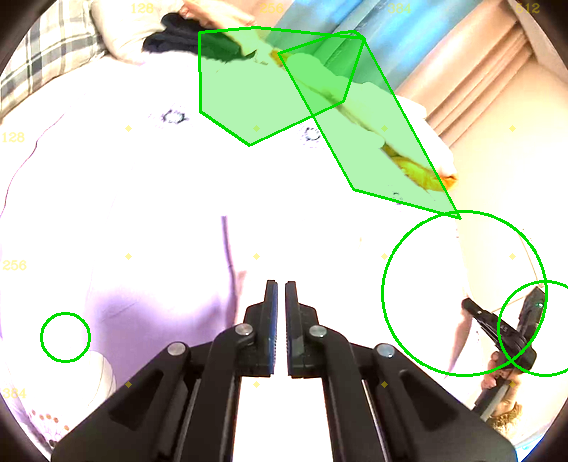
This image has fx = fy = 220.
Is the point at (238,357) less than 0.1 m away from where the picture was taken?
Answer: Yes.
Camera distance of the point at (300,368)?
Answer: 0.063 m.
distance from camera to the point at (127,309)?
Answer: 0.152 m.
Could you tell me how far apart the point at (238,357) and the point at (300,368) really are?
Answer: 0.021 m.
